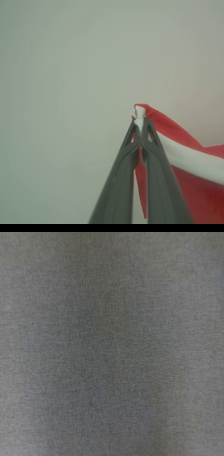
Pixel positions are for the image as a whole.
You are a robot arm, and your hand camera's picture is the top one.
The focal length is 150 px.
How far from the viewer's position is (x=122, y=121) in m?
0.260

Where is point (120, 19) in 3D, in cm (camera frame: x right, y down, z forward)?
(1.6, -16.0, 26.4)

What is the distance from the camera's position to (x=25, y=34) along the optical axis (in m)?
0.297

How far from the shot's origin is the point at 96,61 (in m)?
0.246

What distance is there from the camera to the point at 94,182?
0.934ft

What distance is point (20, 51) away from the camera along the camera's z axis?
0.959ft

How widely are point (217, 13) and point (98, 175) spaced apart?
0.397 m

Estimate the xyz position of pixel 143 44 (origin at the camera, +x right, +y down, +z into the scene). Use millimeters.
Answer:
(51, -109, 240)

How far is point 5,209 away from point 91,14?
0.386 m

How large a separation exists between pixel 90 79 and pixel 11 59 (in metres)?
0.154

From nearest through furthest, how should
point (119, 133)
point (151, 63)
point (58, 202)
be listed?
point (151, 63)
point (119, 133)
point (58, 202)

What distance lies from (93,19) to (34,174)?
0.292m

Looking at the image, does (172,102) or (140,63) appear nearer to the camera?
(140,63)

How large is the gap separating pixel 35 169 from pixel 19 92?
13.2 centimetres

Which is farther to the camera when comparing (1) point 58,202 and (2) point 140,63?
(1) point 58,202

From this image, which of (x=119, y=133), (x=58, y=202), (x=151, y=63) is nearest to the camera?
(x=151, y=63)

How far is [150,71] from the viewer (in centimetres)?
24.1

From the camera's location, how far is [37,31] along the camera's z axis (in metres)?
0.296

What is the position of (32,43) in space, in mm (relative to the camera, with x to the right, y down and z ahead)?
(-137, -120, 291)

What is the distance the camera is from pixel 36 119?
0.845 feet

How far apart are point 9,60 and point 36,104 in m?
0.110

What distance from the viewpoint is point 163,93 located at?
25.1cm

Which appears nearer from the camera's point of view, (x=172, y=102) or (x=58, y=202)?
(x=172, y=102)
